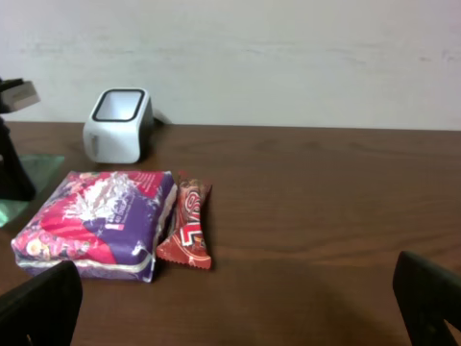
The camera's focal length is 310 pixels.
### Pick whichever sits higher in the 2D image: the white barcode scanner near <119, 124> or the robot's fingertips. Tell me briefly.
In the 2D image, the white barcode scanner near <119, 124> appears higher than the robot's fingertips.

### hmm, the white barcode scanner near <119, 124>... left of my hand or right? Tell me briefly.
Confirmed: left.

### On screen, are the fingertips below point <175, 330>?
No.

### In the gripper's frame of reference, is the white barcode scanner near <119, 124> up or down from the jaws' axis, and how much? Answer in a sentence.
Move 0.06 meters down.

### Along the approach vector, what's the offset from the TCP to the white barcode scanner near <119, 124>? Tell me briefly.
0.37 meters from the fingertips.

